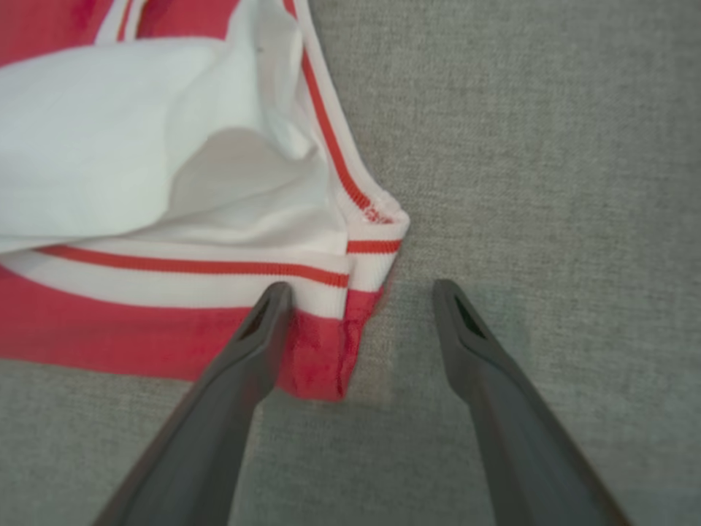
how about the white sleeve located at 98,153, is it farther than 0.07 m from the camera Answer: Yes
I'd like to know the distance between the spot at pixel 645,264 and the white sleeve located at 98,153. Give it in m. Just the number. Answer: 0.16
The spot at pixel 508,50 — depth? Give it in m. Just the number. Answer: 0.10
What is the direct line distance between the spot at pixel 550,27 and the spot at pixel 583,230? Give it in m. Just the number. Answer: 0.06
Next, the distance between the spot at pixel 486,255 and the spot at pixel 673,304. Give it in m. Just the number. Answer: 0.05
